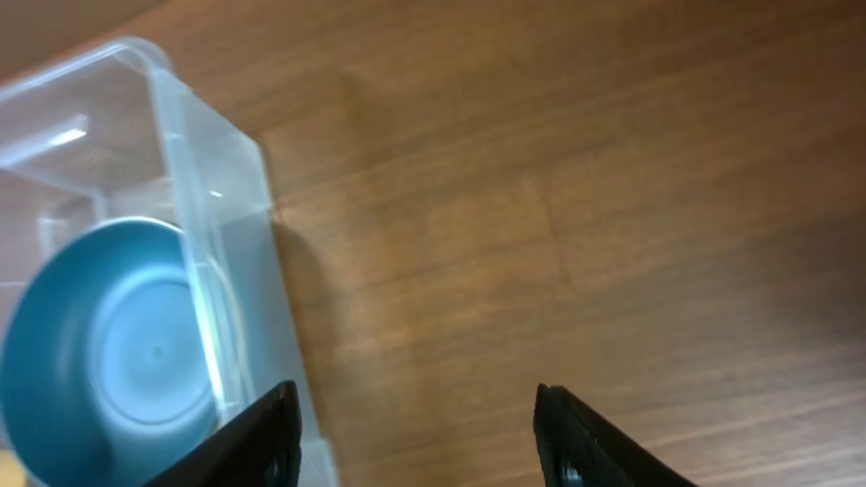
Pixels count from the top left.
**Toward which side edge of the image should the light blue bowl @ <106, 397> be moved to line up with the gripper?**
right

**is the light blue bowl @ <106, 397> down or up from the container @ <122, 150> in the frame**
down

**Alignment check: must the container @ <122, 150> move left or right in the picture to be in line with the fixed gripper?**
right

